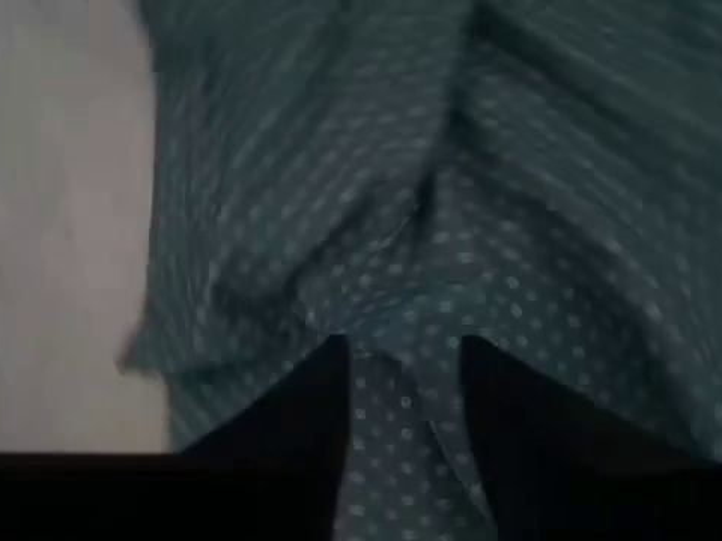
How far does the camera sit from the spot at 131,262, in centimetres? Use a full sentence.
The spot at 131,262 is at a depth of 21 cm.
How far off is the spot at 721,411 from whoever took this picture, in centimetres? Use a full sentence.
The spot at 721,411 is at a depth of 14 cm.
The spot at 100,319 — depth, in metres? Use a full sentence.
The depth of the spot at 100,319 is 0.20 m.
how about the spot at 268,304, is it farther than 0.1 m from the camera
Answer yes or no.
yes
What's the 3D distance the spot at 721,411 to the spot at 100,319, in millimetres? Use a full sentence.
Measured point to point, the spot at 721,411 and the spot at 100,319 are 224 mm apart.
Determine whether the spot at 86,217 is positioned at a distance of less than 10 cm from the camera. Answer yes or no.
no
